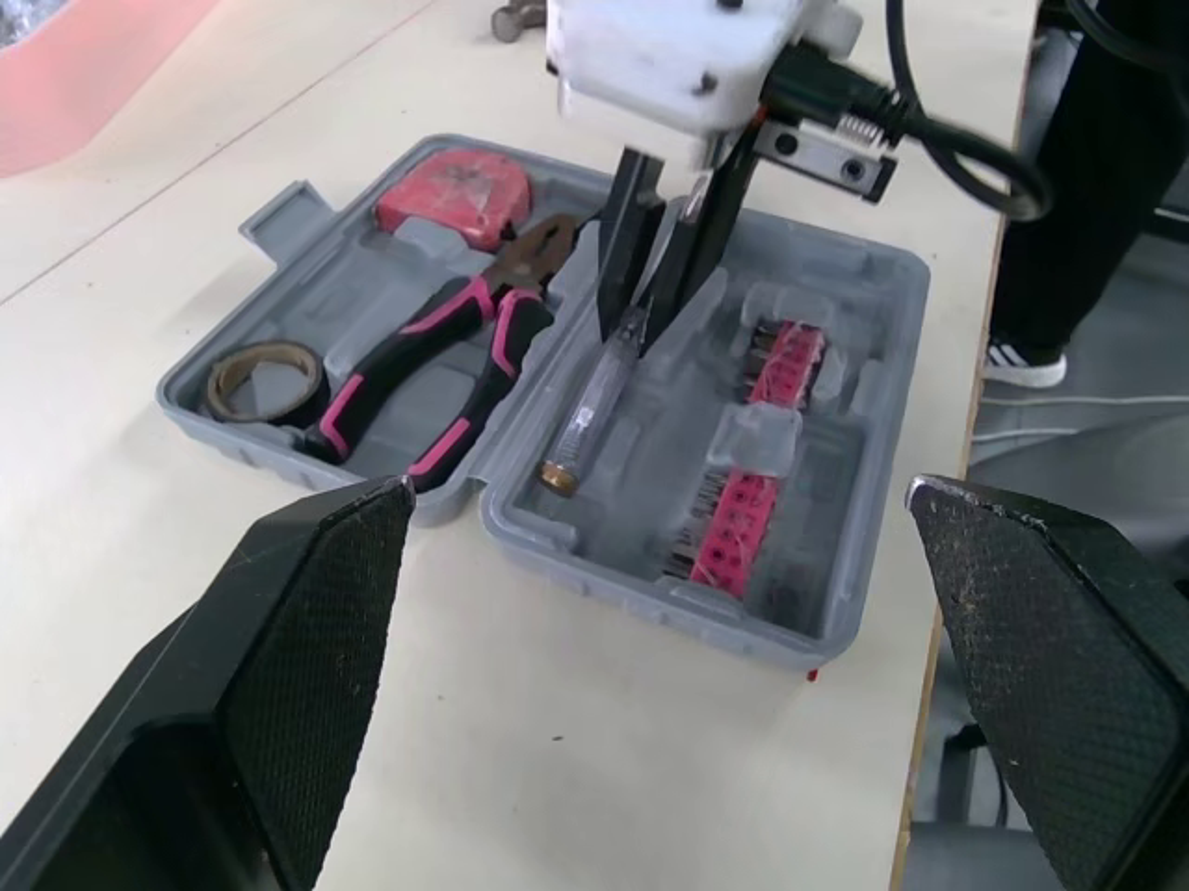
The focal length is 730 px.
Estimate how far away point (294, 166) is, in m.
0.368
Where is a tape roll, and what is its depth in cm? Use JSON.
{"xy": [233, 370], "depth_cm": 27.0}
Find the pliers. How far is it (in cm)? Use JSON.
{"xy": [506, 292], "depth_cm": 30.0}
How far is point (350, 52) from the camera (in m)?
0.450
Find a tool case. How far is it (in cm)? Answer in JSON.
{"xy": [348, 283], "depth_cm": 30.3}
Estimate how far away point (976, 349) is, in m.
0.307
